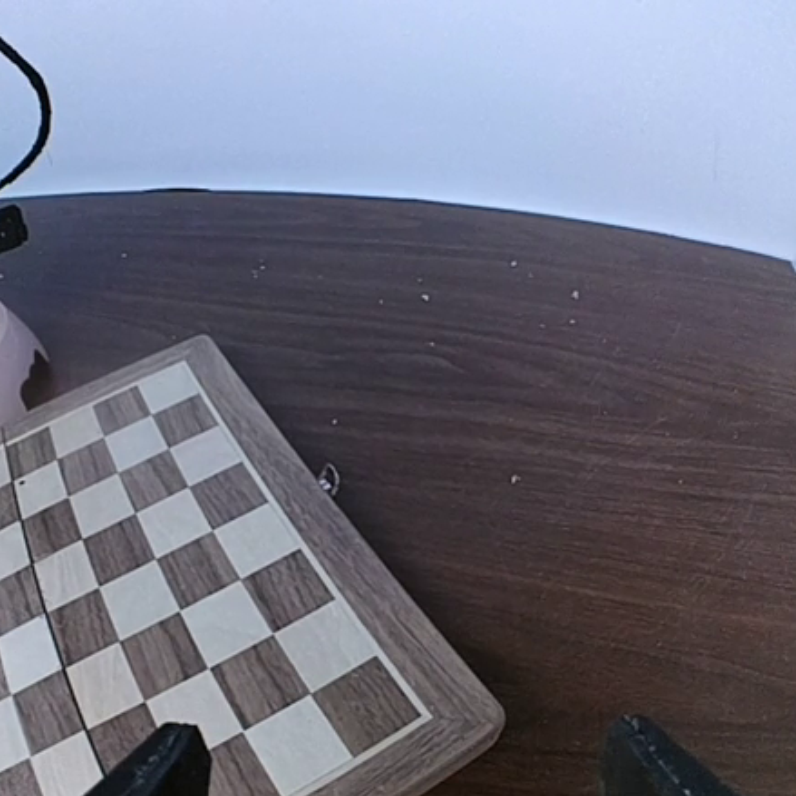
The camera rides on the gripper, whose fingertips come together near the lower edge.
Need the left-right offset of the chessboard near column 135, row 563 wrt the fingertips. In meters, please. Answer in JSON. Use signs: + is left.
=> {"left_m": 0.120}
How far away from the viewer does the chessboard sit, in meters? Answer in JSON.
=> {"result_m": 0.259}
